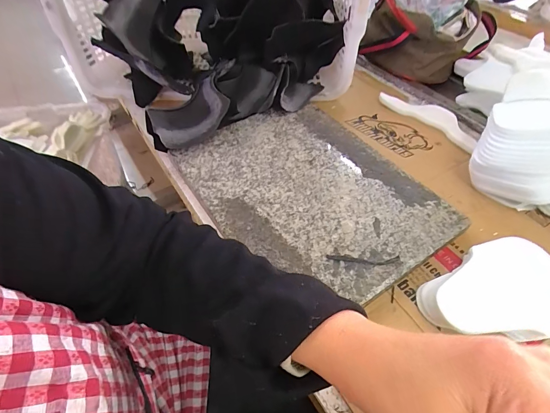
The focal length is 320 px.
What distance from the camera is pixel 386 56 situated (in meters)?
0.747

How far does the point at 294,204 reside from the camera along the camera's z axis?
1.584 ft

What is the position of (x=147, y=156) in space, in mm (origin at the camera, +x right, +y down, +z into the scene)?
(-745, -292, 1889)

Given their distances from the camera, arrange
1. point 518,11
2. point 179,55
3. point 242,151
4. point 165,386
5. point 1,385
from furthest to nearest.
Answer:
point 518,11
point 179,55
point 242,151
point 165,386
point 1,385

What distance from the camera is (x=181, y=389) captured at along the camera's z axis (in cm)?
40.5

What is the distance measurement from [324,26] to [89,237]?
0.633 m

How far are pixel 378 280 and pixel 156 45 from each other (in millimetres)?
688

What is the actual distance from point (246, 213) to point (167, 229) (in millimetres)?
190

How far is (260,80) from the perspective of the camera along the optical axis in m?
0.662

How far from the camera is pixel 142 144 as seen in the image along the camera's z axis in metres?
1.860

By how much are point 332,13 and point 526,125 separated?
0.505 m

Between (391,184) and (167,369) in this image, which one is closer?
(167,369)

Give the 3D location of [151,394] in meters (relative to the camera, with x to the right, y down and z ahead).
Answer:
(-0.130, 0.197, 0.339)

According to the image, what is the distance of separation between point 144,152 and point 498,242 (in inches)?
72.45

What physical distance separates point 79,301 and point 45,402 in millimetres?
84

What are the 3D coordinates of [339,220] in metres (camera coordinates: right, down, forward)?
(0.092, 0.020, 0.461)

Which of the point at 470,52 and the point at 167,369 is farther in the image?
the point at 470,52

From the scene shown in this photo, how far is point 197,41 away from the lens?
0.877 metres

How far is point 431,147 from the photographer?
0.605m

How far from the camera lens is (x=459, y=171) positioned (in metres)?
0.557

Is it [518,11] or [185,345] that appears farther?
[518,11]

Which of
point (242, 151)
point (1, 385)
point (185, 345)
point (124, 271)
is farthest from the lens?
point (242, 151)

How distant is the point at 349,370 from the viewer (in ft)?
0.583
